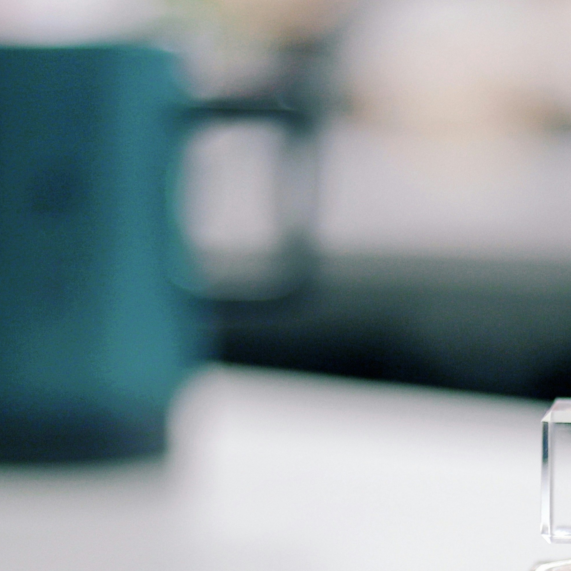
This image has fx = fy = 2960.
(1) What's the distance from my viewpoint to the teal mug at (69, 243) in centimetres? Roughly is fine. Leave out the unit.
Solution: 74
